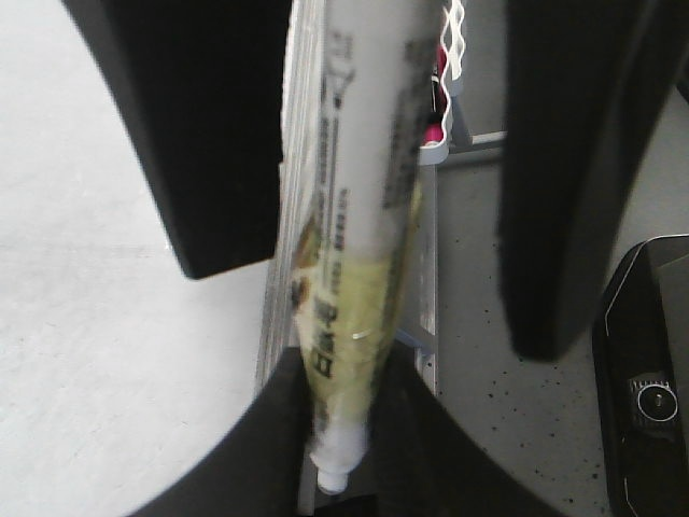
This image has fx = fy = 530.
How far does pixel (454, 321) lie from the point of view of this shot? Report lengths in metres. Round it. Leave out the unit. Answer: 1.02
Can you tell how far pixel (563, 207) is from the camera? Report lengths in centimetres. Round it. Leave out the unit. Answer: 7
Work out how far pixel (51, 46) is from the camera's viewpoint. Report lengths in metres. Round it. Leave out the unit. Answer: 0.22
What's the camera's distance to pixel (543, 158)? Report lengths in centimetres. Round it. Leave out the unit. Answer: 7
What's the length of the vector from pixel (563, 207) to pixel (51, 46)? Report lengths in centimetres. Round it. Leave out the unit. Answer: 22
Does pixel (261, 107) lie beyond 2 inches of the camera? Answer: yes
